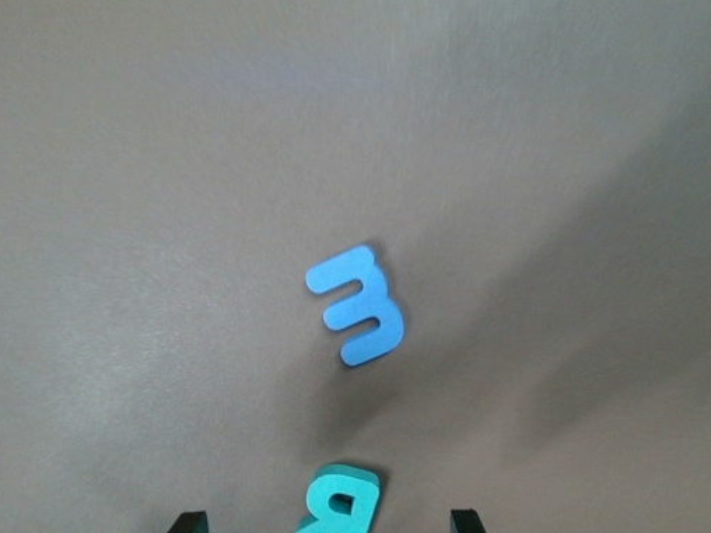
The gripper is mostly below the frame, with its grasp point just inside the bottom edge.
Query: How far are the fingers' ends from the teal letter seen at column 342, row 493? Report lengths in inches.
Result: 1.5 inches
